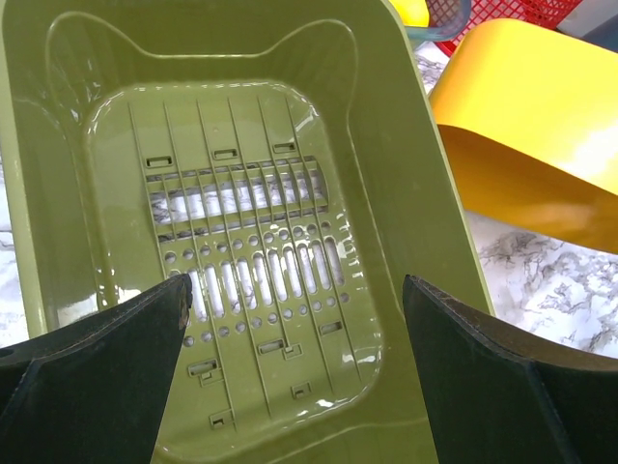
Which sits in front relative to the camera, pixel (x=73, y=34) or the basket near (x=261, y=193)? Looking at pixel (x=73, y=34) and the basket near (x=261, y=193), what sits nearer the lens is pixel (x=73, y=34).
Can you see whether pixel (x=463, y=353) or pixel (x=121, y=209) is farther from the camera? Checking pixel (x=463, y=353) against pixel (x=121, y=209), the farther from the camera turns out to be pixel (x=121, y=209).
What is the true 3D distance from pixel (x=544, y=105) to the basket near (x=261, y=193)? Report lengths in cm. The distance separating pixel (x=544, y=105) and the basket near (x=261, y=193) is roughly 25.8 centimeters.
How far is pixel (x=132, y=77) from me, looking through this camera? Report lengths in cm. The depth of pixel (x=132, y=77) is 35.0 centimeters.
For this photo, is pixel (x=196, y=208) or pixel (x=544, y=105) closer to the camera? Between pixel (x=196, y=208) and pixel (x=544, y=105), the one more in the foreground is pixel (x=544, y=105).
How far away does pixel (x=255, y=424) sit from the point where this was shot? Report lengths in cm. Pixel (x=255, y=424) sits 33.5 centimeters from the camera.
How far off is pixel (x=121, y=209) from pixel (x=255, y=424)? Report lengths in cm. The Euclidean distance from pixel (x=255, y=424) to pixel (x=121, y=209) measures 23.0 centimeters.
Pixel (x=463, y=353) to pixel (x=132, y=77), how far? Report lengths in cm. Pixel (x=463, y=353) and pixel (x=132, y=77) are 37.4 centimeters apart.
